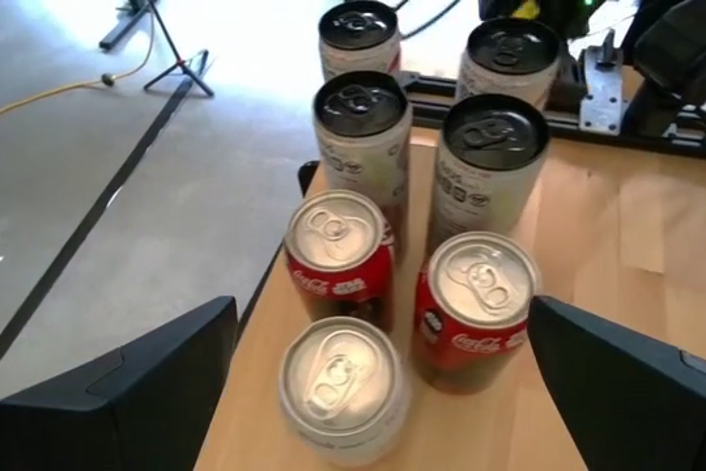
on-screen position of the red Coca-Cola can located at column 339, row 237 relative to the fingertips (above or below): Above.
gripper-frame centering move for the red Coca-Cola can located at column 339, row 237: Left 0.4 in, down 0.9 in.
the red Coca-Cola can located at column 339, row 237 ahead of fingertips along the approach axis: 4.7 in.
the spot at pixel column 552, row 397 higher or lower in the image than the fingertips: Lower.
